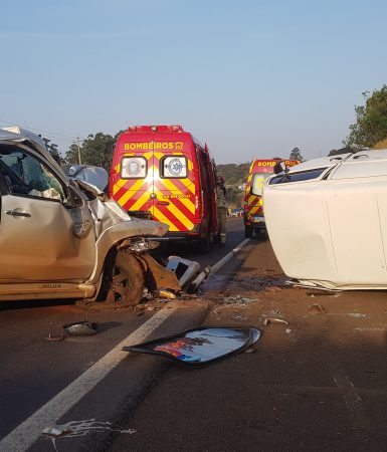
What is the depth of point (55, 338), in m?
5.32
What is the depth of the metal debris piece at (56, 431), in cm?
325.8
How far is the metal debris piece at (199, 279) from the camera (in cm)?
771.9
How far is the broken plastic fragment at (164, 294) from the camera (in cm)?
717.6
